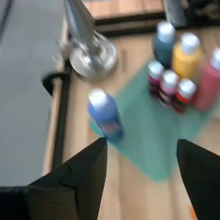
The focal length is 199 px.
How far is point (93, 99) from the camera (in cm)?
31.2
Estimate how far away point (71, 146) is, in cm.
46.0
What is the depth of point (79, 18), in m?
0.403
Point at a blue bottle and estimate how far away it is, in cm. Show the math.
Location: (105, 115)
Endpoints: (93, 120), (117, 111)
Size in pixels = √((117 - 93)² + (120 - 111)²) = 26 px
Actual size ≈ 4.4 cm
Distance = focal length · actual size / size in pixels = 199 · 4.4 / 26 = 33.7 cm
